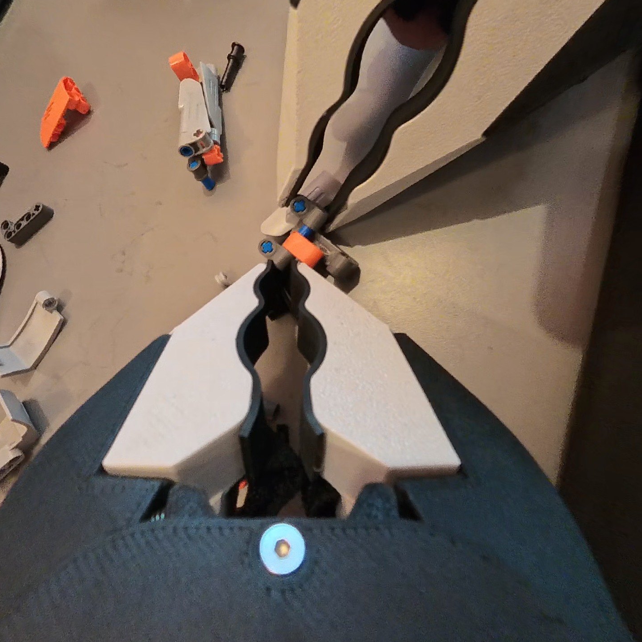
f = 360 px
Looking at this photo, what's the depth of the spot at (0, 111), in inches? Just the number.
8.9
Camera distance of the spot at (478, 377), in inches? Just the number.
5.2
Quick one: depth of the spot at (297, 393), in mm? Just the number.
145
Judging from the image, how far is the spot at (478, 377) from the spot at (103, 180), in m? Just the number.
0.213
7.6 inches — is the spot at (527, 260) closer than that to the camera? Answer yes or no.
Yes
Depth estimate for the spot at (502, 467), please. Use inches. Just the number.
2.7
